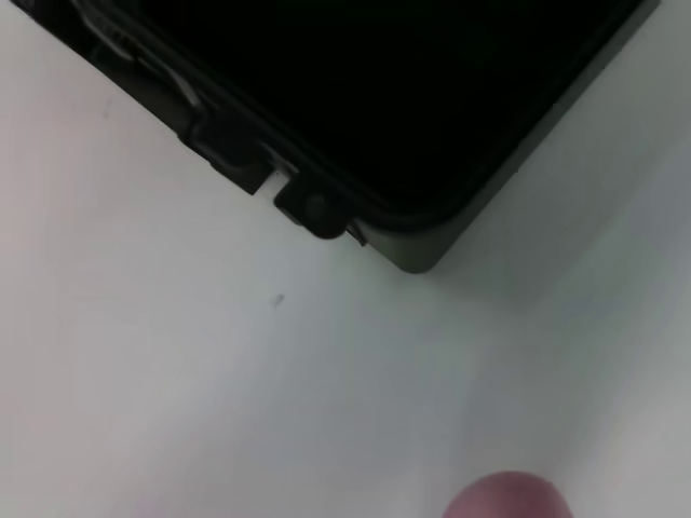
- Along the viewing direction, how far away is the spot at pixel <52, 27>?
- 253 millimetres.
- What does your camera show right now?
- A dark, open box-like container with a latch or hinge on its side sits on a white surface, with a rounded pink object partly in view.
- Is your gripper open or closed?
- Can't tell; no gripper is clearly visible.
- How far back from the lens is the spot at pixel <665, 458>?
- 237 millimetres.
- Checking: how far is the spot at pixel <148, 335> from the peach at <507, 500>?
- 152 millimetres.
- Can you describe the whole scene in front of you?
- A white surface with a small grey mark fills much of the view. At the top is the corner of a dark container with a black interior and black fittings along one side. A smooth, rounded pink object is cut off by the bottom edge.
